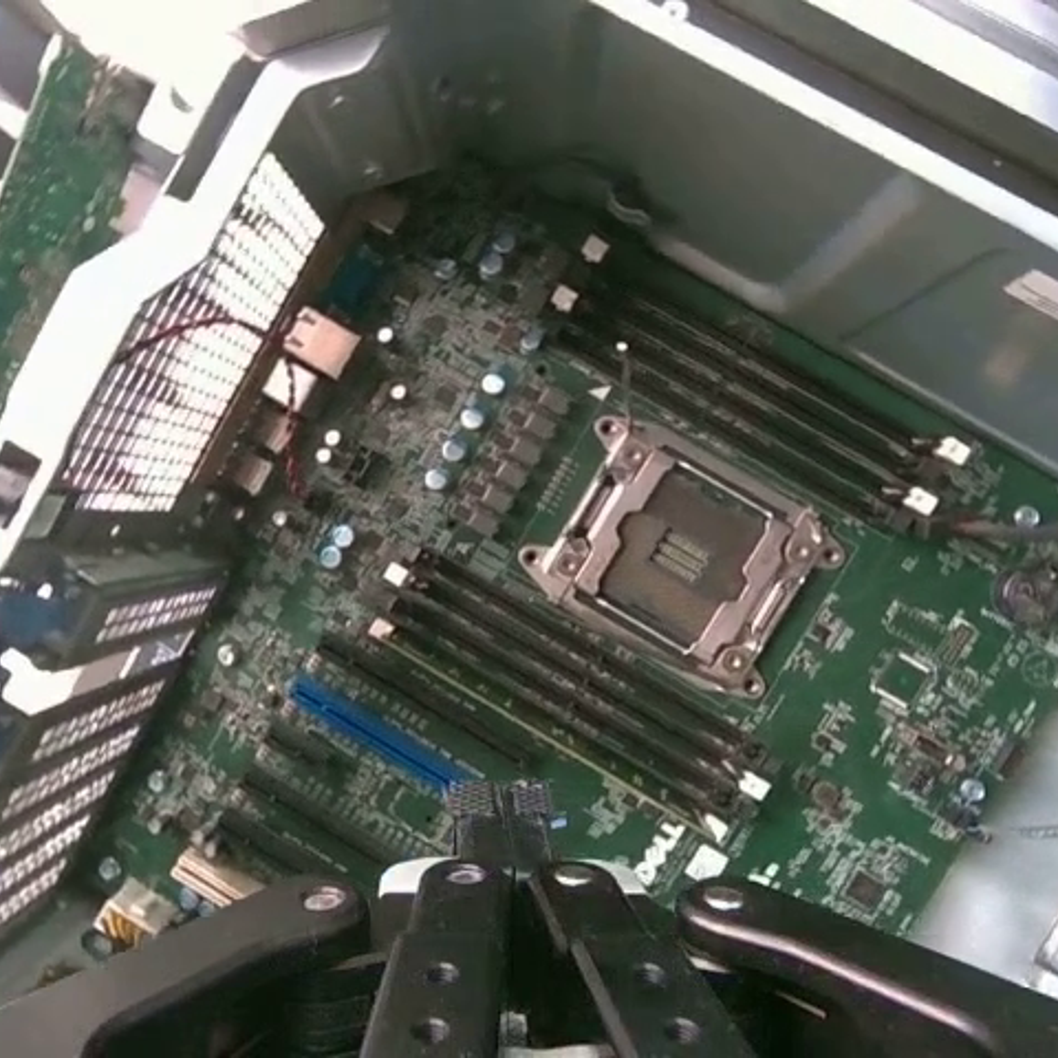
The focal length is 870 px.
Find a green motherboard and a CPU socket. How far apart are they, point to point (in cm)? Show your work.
Green motherboard: pixel (384, 594), depth ≈ 31.7 cm
CPU socket: pixel (684, 556), depth ≈ 32.3 cm
Offset in the image plane ≈ 11.2 cm
Depth offset = 32.3 - 31.7 = 0.6 cm
Straight-line distance = √(offset in the image plane² + depth offset²) = √(11.2² + 0.6²) = 11.2 cm
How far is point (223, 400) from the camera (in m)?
0.295
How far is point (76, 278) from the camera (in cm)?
18.6
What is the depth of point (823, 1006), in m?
0.089
